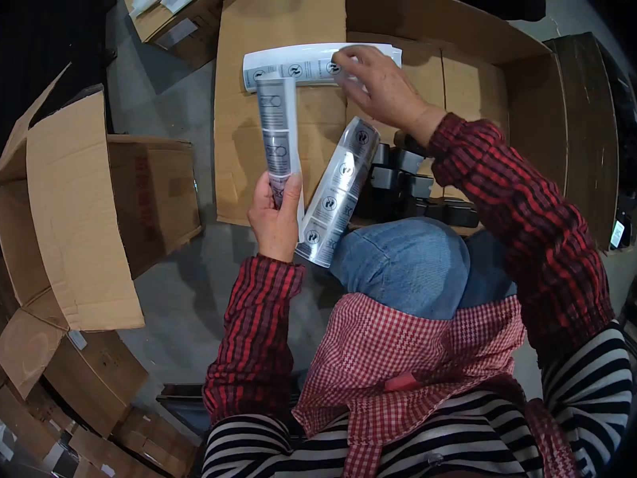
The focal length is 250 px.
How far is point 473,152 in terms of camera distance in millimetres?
199

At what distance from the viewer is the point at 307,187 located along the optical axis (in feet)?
1.314

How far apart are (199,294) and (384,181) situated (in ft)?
2.361

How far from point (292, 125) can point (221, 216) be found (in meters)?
0.293

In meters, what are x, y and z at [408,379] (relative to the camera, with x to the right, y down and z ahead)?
(0.116, 0.175, 0.256)

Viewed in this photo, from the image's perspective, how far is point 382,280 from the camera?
0.310 meters

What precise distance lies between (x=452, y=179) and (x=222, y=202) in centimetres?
41.1

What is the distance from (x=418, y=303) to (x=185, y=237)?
582mm

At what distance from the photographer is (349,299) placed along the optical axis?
1.213 feet

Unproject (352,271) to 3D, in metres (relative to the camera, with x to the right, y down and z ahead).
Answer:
(0.053, 0.050, 0.374)

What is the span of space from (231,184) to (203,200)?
0.272 meters

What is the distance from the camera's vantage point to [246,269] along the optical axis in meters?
0.317

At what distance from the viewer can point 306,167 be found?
1.290 ft

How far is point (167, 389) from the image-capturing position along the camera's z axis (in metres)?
0.985

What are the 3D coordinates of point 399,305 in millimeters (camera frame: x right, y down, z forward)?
(101, 81, 284)

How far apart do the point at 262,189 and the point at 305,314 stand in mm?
589

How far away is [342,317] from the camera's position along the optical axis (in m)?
0.366

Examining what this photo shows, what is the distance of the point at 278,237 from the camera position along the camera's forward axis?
0.984 ft
